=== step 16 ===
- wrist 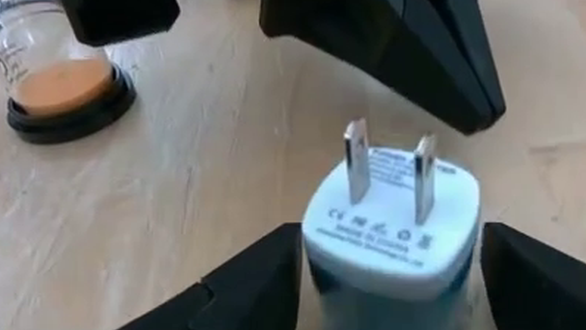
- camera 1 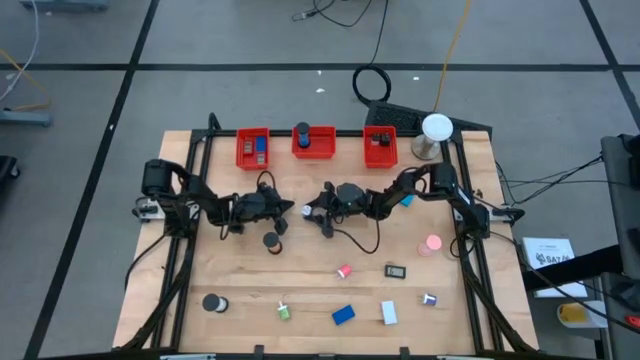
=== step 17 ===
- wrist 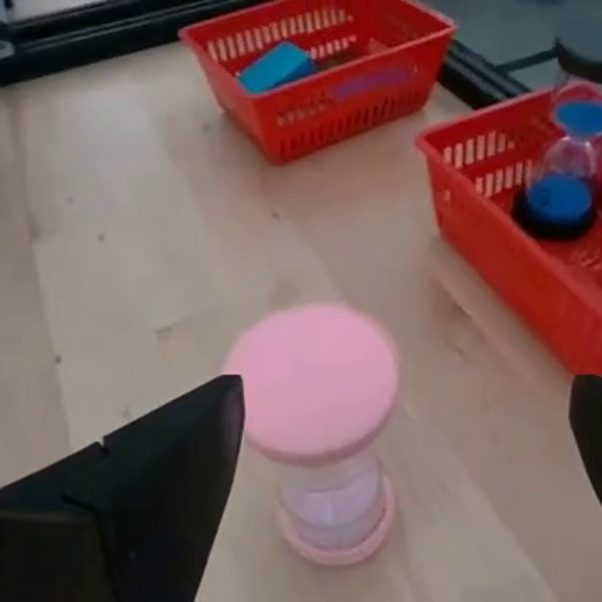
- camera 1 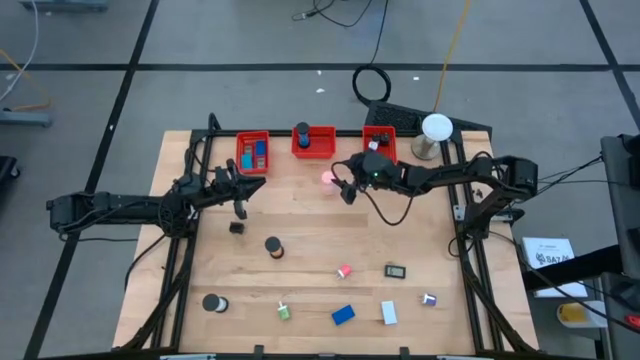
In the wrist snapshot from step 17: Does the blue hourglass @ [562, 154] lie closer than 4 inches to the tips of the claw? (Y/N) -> N.
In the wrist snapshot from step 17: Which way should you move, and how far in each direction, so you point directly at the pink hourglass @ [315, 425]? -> Left 0.8 inches, down 0.6 inches.
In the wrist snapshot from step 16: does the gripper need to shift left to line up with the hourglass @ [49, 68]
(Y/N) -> Y.
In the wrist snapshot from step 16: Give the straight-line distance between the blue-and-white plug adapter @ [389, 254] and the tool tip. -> ~1.2 inches.
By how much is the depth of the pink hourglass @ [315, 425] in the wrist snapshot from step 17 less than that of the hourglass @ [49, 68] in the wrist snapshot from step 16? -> 1.8 inches.
